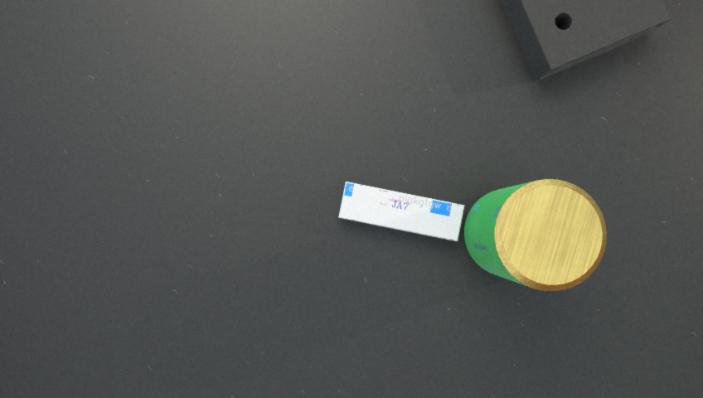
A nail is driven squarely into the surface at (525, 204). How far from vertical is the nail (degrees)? 0°
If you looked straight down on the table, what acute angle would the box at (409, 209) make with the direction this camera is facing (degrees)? 77°
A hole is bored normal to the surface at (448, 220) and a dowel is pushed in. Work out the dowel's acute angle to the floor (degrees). 90°
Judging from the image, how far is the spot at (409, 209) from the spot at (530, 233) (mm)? 121 mm
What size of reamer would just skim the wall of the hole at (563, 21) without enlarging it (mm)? 12 mm
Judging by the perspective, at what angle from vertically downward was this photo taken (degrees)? 2°
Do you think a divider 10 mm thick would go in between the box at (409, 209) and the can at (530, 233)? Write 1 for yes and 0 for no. 0
